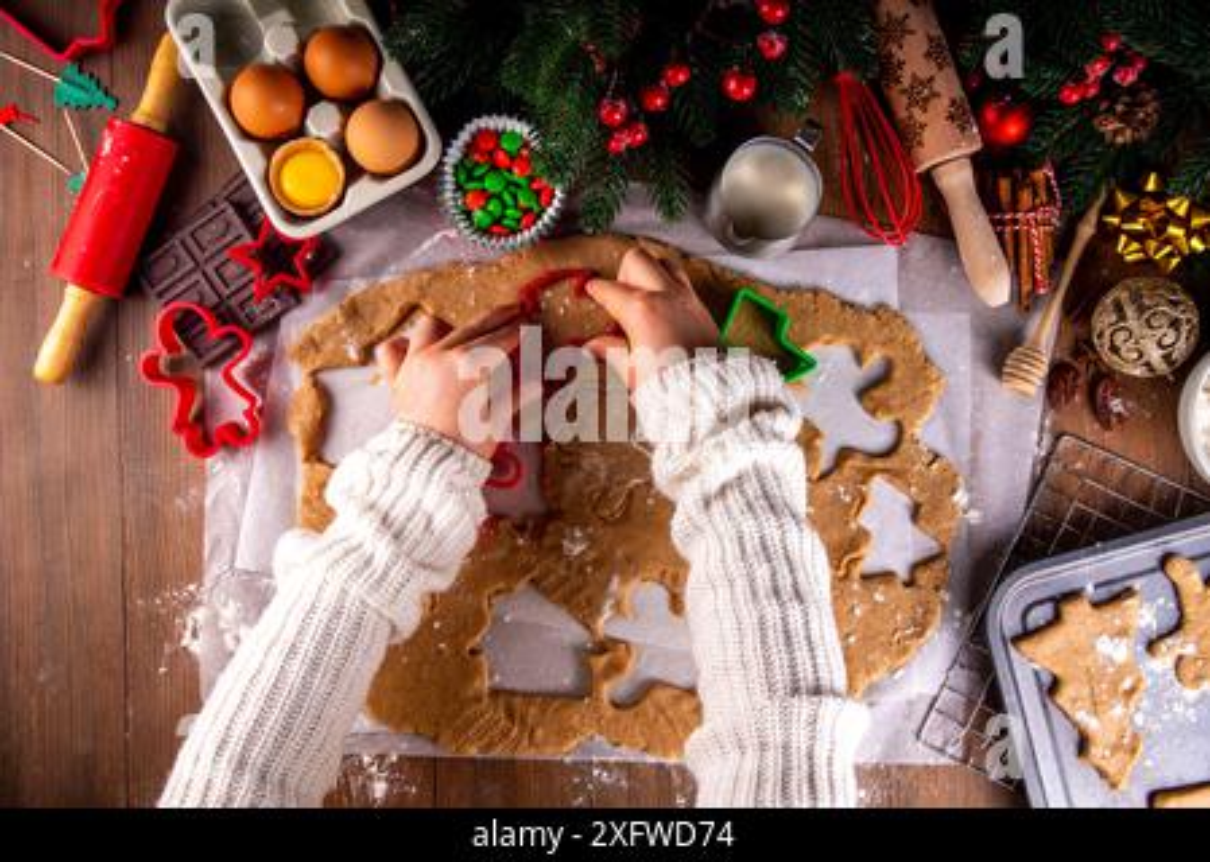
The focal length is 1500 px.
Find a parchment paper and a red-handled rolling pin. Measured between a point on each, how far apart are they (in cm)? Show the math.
Parchment paper: pixel (828, 400), depth: about 86.6 cm
Red-handled rolling pin: pixel (111, 216), depth: about 83.0 cm
Gap in the image plane: about 41.4 cm
Depth gap = 86.6 - 83.0 = 3.6 cm
Distance = sqrt(gap in the image plane^2 + depth gap^2) = sqrt(41.4^2 + 3.6^2) = 41.6 cm
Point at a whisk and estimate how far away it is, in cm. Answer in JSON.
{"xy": [874, 168], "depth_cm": 84.2}
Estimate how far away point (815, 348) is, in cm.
86.2
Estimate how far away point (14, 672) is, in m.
0.855
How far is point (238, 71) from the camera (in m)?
0.813
